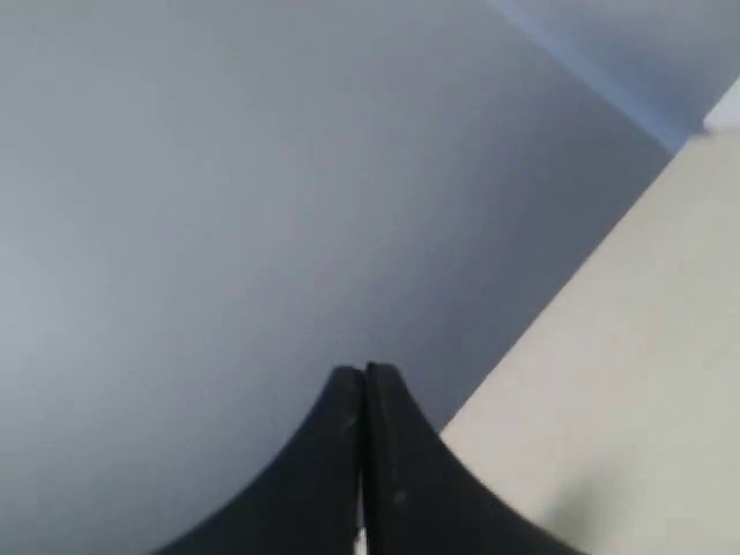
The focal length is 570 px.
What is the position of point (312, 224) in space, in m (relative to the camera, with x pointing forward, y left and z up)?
(0.850, 0.083, 0.043)

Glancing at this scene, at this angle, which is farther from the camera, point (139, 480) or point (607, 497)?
point (139, 480)

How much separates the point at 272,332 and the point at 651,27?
2.112 ft

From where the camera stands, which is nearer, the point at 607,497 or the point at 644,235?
the point at 607,497

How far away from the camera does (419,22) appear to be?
86.7 centimetres

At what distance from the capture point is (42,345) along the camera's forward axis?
808mm

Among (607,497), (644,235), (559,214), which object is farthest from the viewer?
(559,214)

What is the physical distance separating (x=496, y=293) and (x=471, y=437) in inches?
11.77

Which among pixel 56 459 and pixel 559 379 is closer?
pixel 559 379

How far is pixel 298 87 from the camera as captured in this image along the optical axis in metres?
0.842

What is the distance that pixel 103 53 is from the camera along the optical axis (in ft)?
2.638

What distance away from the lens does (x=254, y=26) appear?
2.730ft

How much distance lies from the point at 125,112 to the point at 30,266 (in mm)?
252

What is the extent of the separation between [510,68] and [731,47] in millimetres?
316

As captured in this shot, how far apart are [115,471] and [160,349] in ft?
0.614

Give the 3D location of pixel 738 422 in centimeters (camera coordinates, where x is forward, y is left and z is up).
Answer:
(35.9, -23.1, -10.5)

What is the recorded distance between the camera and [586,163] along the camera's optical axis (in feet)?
2.950

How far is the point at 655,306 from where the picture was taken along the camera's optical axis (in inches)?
20.34

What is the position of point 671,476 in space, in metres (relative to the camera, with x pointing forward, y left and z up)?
(0.374, -0.197, -0.145)

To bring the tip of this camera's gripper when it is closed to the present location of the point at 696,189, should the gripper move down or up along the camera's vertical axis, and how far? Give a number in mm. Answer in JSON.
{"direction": "up", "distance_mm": 99}

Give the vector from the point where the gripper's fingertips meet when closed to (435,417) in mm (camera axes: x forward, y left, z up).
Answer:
(767, -105, -223)

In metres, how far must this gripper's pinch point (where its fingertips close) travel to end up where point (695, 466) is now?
0.335

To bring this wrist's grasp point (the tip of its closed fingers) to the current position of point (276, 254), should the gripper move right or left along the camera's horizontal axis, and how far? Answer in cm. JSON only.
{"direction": "left", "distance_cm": 13.5}

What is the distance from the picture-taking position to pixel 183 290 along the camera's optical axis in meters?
0.829

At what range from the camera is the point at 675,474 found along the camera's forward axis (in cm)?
37.2

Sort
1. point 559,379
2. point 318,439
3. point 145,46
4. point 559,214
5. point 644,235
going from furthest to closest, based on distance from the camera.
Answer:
point 559,214 → point 145,46 → point 644,235 → point 559,379 → point 318,439

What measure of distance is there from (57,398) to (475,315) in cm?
62.1
